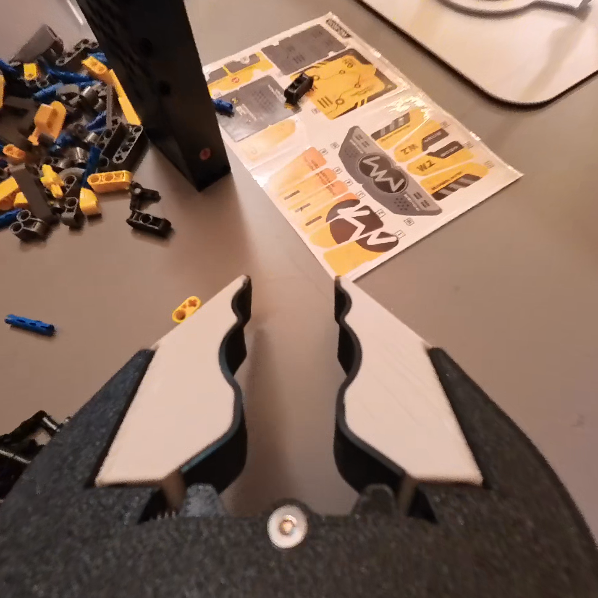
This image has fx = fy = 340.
I'd like the distance from the camera to pixel (239, 210). (Unit: centimetres) ~19.5 cm
Depth to pixel (358, 189), please. (Unit: centimetres) ~19.9 cm
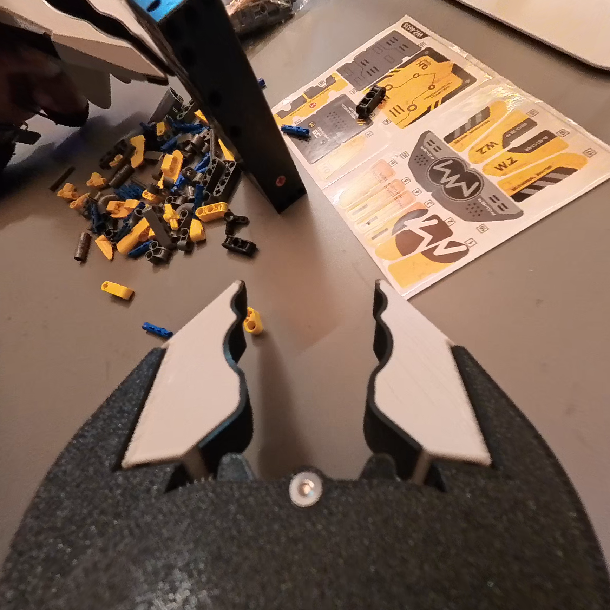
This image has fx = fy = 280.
I'd like the distance from the camera to pixel (255, 200). (Unit: centimetres) ~20.3 cm
Depth to pixel (176, 134), please. (Unit: centimetres) ~25.2 cm
